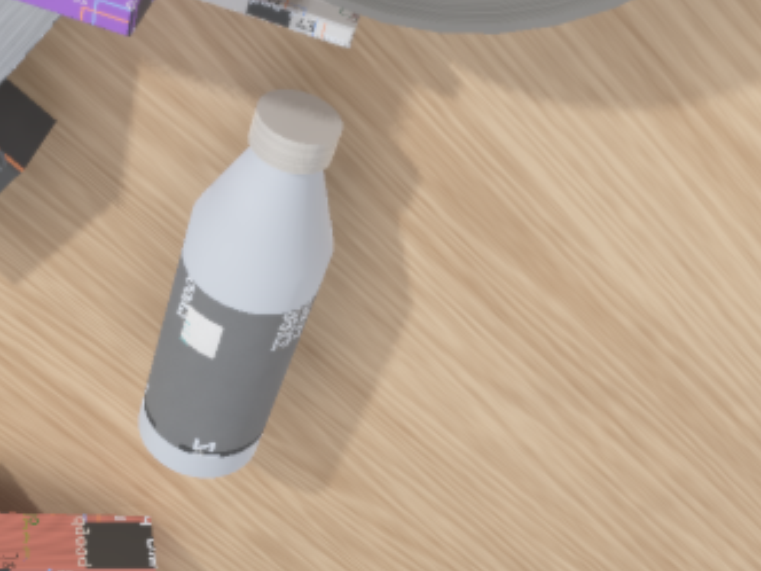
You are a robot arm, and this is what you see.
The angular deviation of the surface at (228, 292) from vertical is 80°.
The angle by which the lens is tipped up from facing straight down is 42°.
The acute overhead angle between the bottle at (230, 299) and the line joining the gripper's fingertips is 76°.
